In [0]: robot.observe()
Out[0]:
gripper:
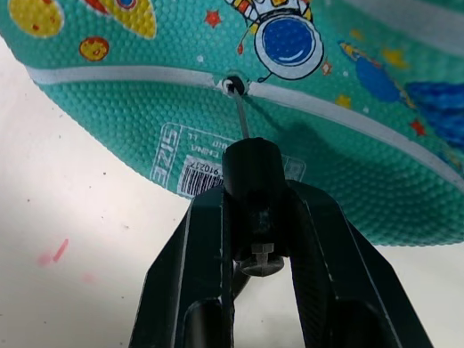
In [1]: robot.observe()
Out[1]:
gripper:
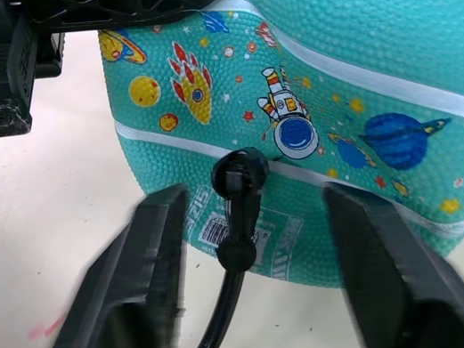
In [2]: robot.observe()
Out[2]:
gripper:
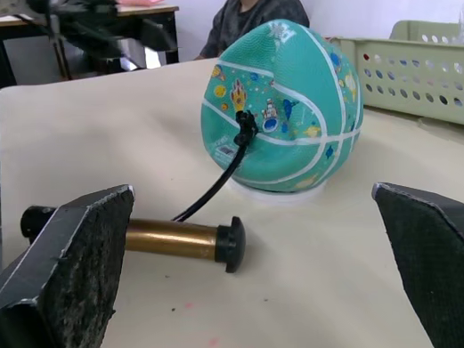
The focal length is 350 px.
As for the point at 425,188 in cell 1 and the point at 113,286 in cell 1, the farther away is the point at 425,188 in cell 1.
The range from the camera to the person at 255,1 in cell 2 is 1.28 m.
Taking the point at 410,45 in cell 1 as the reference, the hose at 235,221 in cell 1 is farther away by 0.02 m.
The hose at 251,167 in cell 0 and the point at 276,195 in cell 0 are 0.01 m apart.
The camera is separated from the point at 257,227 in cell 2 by 0.33 m.
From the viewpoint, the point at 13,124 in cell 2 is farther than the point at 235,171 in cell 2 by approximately 0.22 m.
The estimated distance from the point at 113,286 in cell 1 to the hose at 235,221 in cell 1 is 0.05 m.
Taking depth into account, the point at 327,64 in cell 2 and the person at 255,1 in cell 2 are 1.11 m apart.
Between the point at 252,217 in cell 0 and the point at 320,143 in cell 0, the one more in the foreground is the point at 252,217 in cell 0.
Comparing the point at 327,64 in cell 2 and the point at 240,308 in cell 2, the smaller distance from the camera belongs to the point at 240,308 in cell 2.
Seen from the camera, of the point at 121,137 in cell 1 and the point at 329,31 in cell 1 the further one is the point at 121,137 in cell 1.
